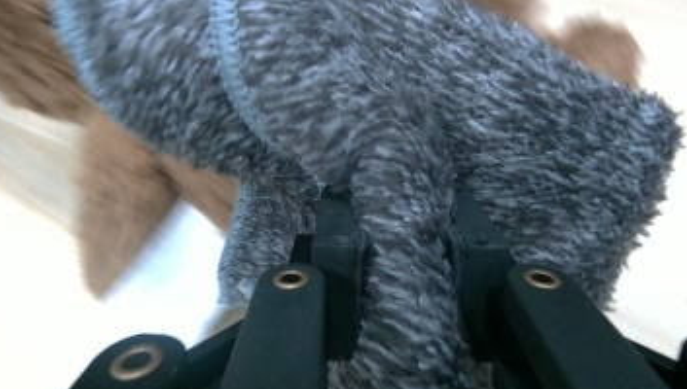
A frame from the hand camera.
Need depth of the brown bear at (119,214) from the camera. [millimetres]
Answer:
That's 156 mm.
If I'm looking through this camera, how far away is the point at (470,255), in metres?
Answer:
Estimated at 0.076 m.
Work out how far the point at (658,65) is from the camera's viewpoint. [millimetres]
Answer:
The camera is 229 mm from the point at (658,65).
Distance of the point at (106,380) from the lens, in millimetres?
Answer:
The camera is 55 mm from the point at (106,380).
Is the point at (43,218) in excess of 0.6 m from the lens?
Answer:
No.
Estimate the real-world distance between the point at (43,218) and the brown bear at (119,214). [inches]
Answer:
Looks like 4.6 in.
